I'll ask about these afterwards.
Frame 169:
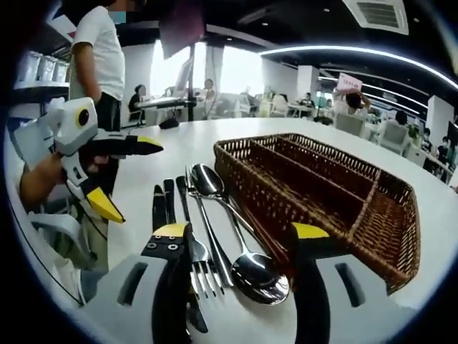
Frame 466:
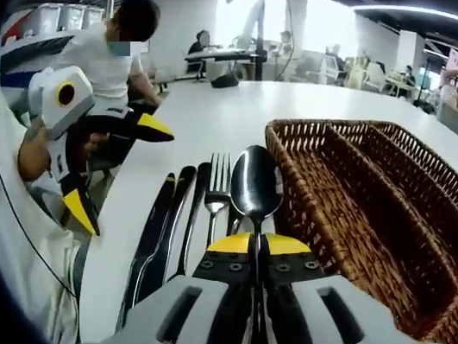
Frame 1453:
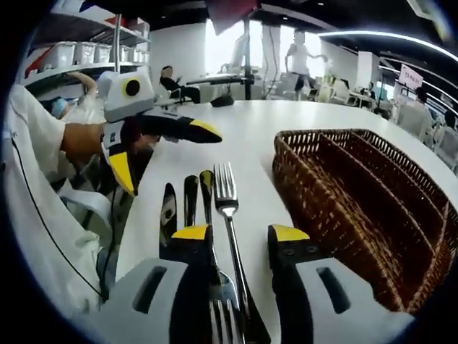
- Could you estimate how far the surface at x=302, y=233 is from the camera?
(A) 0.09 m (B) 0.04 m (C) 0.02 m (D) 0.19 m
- (A)
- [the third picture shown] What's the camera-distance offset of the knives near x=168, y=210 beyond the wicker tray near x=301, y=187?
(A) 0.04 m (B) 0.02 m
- (B)
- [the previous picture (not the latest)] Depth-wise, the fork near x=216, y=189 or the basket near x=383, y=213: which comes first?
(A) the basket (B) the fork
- (A)
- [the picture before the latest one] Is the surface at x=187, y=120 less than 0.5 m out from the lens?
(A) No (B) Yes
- (B)
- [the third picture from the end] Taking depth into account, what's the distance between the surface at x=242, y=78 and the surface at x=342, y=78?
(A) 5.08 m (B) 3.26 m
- (B)
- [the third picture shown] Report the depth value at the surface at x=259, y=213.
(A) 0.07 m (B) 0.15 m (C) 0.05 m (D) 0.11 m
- (B)
